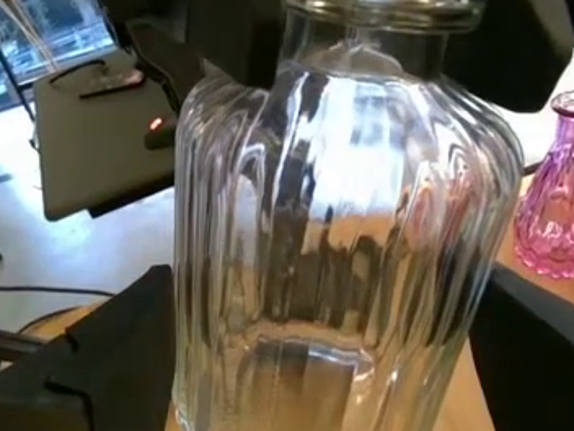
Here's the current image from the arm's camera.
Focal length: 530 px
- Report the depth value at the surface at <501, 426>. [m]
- 0.090 meters
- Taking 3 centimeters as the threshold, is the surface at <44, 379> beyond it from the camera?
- yes
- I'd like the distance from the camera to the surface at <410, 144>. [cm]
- 7.6 centimeters
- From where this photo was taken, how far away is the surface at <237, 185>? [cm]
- 7.8 centimeters
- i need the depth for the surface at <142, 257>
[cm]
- 207.6 centimeters
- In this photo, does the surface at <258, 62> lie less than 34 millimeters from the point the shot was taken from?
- no
